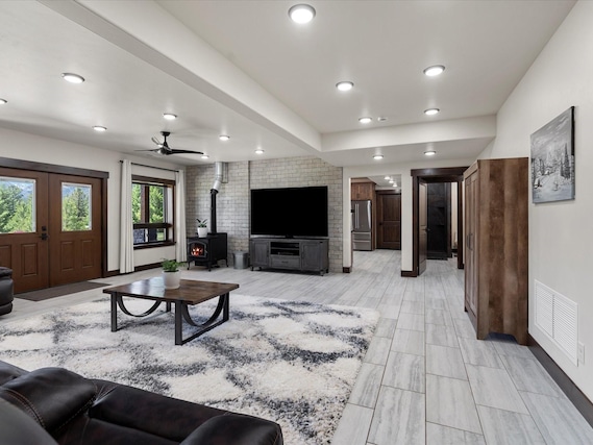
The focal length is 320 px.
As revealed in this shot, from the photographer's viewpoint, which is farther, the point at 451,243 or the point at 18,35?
the point at 451,243

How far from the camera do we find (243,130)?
190 inches

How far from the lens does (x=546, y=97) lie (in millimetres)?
2502

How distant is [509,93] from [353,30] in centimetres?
221

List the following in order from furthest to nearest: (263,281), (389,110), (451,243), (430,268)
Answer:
1. (451,243)
2. (430,268)
3. (263,281)
4. (389,110)

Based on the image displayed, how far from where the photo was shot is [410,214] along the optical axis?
6.34 meters

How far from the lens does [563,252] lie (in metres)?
2.20

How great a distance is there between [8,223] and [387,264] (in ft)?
24.4

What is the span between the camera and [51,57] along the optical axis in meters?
2.68

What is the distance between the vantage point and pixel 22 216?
16.7 feet

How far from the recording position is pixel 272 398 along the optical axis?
207 centimetres

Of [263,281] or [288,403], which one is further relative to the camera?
[263,281]

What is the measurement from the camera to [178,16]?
2.19 metres

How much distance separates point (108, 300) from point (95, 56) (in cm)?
325

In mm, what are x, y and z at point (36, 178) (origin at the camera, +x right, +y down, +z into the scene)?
(-4250, -717, 5223)

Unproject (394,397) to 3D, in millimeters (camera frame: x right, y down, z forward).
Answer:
(653, 1167, 2096)

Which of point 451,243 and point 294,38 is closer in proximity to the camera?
point 294,38

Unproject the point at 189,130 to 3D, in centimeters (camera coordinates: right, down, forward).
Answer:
(-166, -142, 490)

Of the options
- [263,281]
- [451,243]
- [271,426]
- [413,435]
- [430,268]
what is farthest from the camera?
[451,243]

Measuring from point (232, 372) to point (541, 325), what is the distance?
2.50 m

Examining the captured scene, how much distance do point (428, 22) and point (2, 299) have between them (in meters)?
5.09

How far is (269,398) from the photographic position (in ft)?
6.79

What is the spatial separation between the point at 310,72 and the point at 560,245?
251 cm
